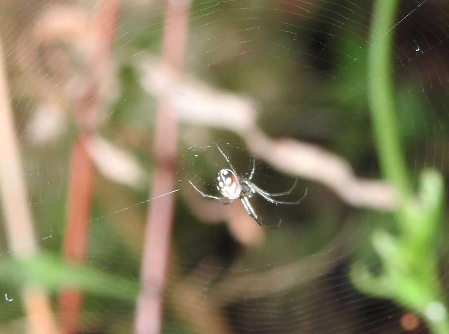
Question: For the log: distance between the dry twig @ (260, 144) and the spider @ (244, 190)? No need to be exact.
Answer: 9 mm

Question: What is the longest measurement of the spider @ (244, 190)? No need to be exact.
Answer: 16 mm

Question: Compute the depth of the spider @ (244, 190) in camera coordinates.
A: 63 mm
B: 40 mm
C: 97 mm
Answer: C

